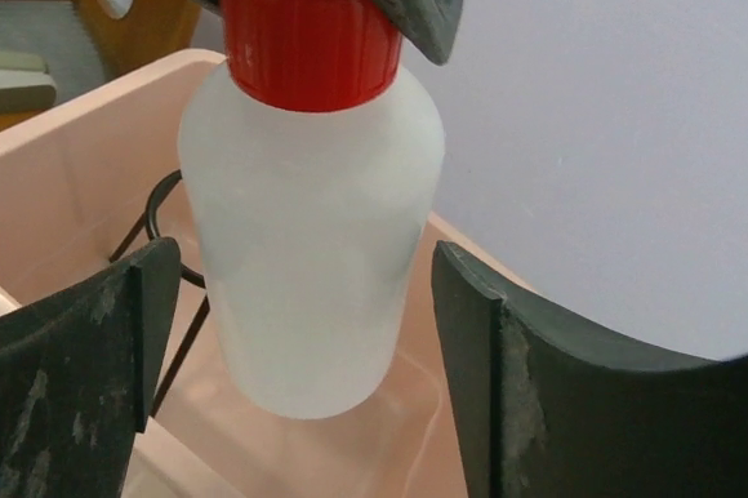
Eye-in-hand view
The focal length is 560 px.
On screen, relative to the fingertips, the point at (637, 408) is lower.
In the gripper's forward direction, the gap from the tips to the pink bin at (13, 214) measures 0.084 meters.
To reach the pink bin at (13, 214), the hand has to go left.
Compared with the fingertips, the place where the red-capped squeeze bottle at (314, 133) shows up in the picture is higher.
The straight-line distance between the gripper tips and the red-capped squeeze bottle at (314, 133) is 0.056 meters.
